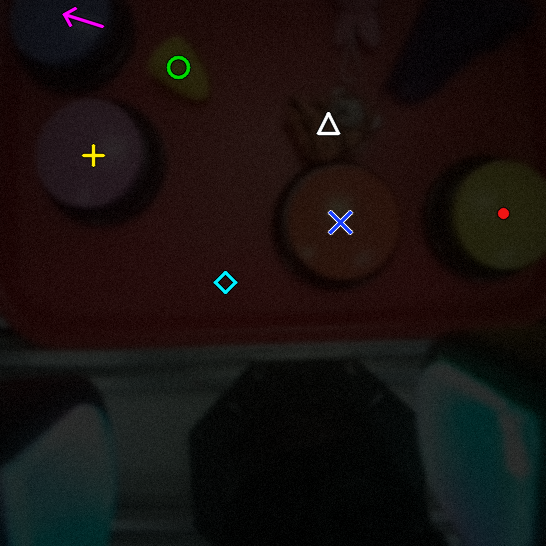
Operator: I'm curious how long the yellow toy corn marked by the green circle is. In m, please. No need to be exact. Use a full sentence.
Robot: At full length, the yellow toy corn marked by the green circle measures close to 0.05 meters.
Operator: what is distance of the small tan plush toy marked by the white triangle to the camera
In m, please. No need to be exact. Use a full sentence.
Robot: The small tan plush toy marked by the white triangle is at a depth of 0.27 meters.
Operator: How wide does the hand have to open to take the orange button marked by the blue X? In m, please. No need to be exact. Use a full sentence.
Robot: The real width of the orange button marked by the blue X is roughly 0.07 meters.
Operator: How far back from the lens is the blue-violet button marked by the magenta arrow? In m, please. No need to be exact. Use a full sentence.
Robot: The blue-violet button marked by the magenta arrow appears at a camera distance of 0.26 meters.
